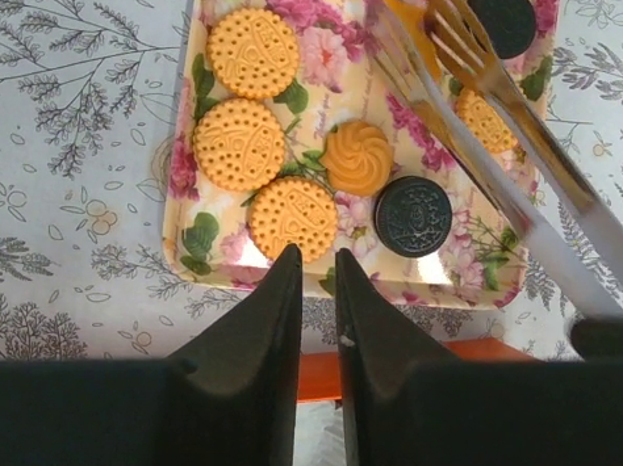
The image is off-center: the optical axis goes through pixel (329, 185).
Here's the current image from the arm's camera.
What are the coordinates, in metres, of the orange swirl in a camera-centered frame with axes x right, y up, z forward?

(0.014, 0.014, 0.308)

